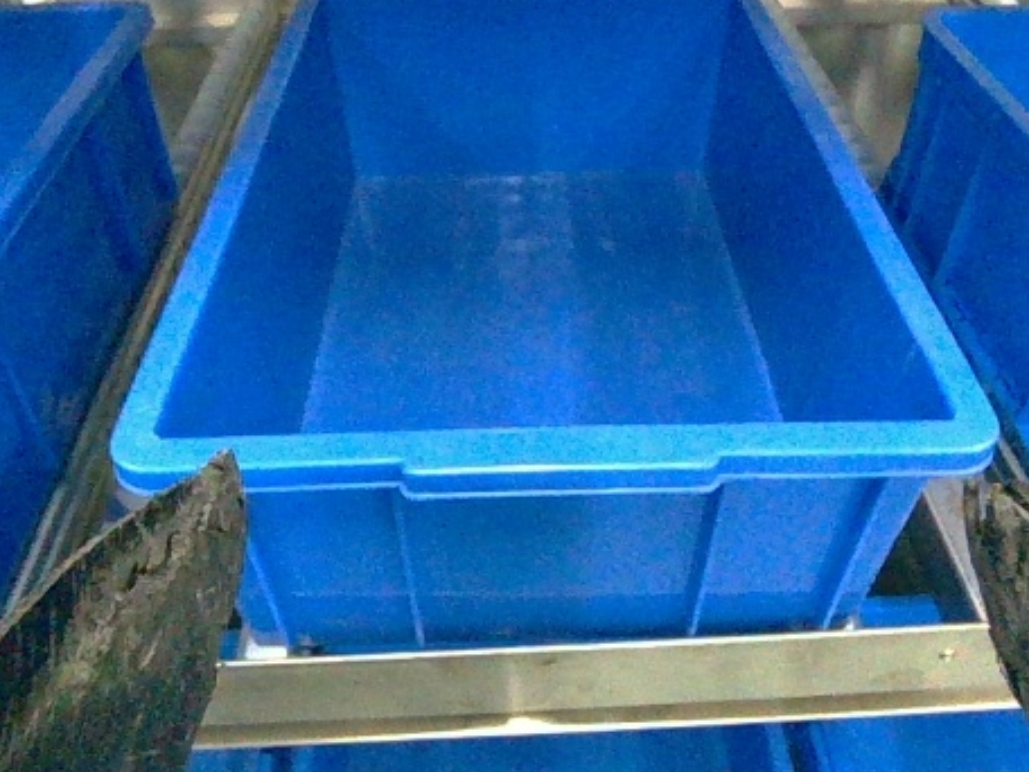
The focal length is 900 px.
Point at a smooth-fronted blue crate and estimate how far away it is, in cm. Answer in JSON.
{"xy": [556, 328], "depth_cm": 66.0}
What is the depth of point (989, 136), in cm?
59.5
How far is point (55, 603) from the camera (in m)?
0.075
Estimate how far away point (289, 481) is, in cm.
34.6
